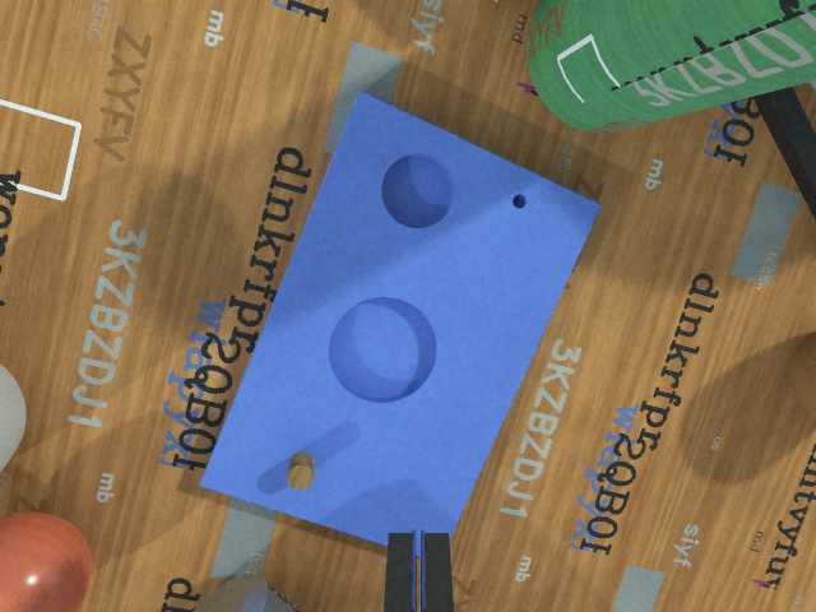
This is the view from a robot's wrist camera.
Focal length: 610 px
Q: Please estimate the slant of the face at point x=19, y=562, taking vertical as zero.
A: ~40 deg.
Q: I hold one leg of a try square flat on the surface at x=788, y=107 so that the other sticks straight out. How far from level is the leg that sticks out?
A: ~90 deg.
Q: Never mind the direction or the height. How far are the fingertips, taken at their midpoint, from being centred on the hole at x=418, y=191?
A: ~7 centimetres.
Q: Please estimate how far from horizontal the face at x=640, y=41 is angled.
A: ~90 deg.
